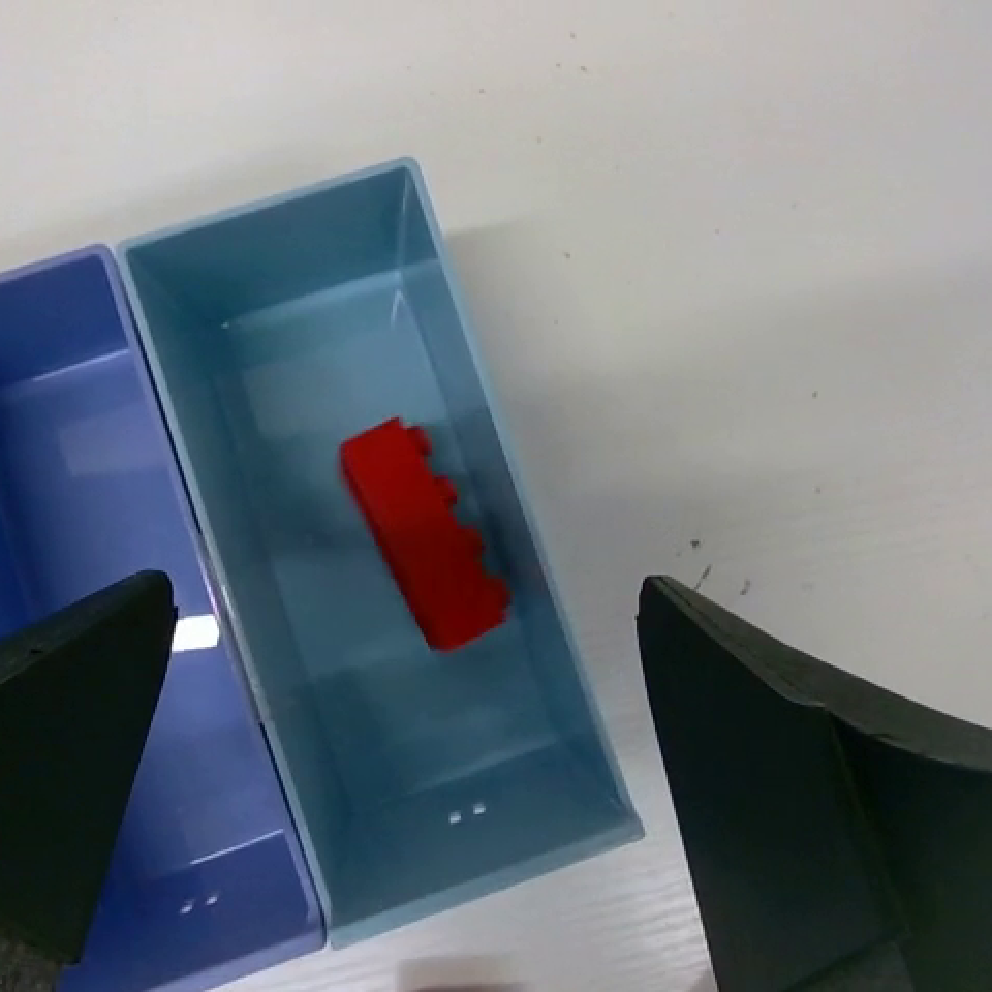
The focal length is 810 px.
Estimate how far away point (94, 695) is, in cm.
11.6
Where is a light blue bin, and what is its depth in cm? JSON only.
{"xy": [302, 315], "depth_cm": 25.8}
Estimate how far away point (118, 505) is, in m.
0.250
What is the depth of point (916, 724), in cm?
8.0
